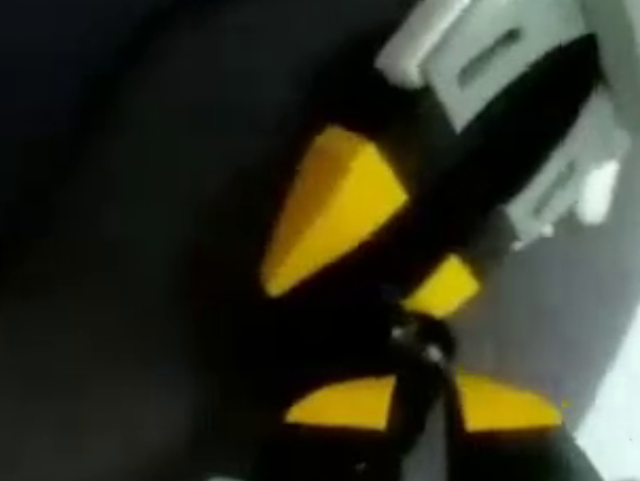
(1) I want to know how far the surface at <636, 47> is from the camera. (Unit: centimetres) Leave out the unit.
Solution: 9.9
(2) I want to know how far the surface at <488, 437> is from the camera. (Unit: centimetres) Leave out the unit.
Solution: 8.0
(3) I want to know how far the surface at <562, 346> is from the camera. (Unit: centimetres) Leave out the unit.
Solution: 34.6
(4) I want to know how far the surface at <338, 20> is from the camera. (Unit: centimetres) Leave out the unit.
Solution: 12.4
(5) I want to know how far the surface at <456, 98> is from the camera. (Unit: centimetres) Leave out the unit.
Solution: 10.8
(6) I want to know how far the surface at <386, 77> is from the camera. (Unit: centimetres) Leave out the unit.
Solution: 11.2
